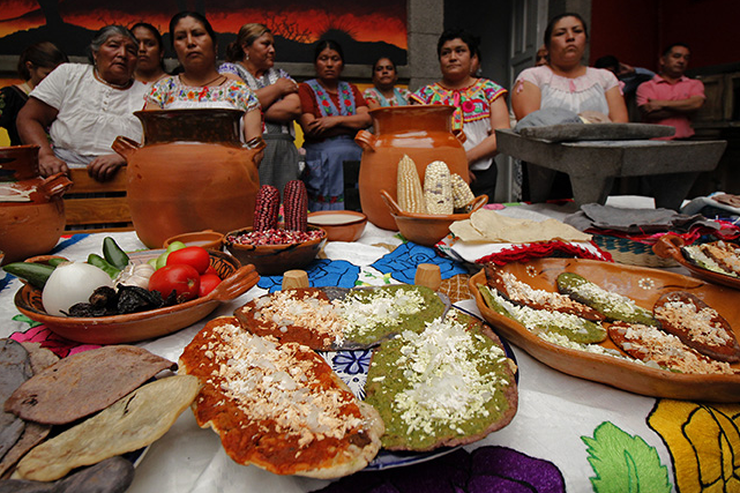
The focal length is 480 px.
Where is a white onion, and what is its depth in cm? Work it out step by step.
Pixel: (72, 286)
Opposite edges: (43, 301), (102, 269)
Size in pixels = sqrt((102 - 43)**2 + (301 - 269)**2) = 67 px
Physical size ~ 9.4 cm
Distance from the camera = focal length * physical size / size in pixels = 480 * 9.4 / 67 = 67.3 cm
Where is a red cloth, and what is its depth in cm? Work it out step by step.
Pixel: (542, 253)
Opposite edges: (476, 261), (607, 252)
Size in pixels = sqrt((607 - 476)**2 + (261 - 252)**2) = 131 px
Physical size ~ 22.6 cm
Distance from the camera = focal length * physical size / size in pixels = 480 * 22.6 / 131 = 82.8 cm
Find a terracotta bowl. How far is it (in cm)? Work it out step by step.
Pixel: (143, 319)
Opposite edges: (23, 314), (256, 282)
Size in pixels = sqrt((256 - 23)**2 + (314 - 282)**2) = 235 px
Physical size ~ 32.2 cm
Distance from the camera = focal length * physical size / size in pixels = 480 * 32.2 / 235 = 65.8 cm
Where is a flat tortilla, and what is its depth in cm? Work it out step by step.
Pixel: (113, 428)
Opposite edges: (14, 477), (201, 385)
Size in pixels = sqrt((201 - 14)**2 + (477 - 385)**2) = 208 px
Physical size ~ 19.4 cm
Distance from the camera = focal length * physical size / size in pixels = 480 * 19.4 / 208 = 44.8 cm
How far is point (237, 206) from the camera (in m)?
1.102
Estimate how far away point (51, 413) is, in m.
0.468
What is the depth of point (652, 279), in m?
0.764
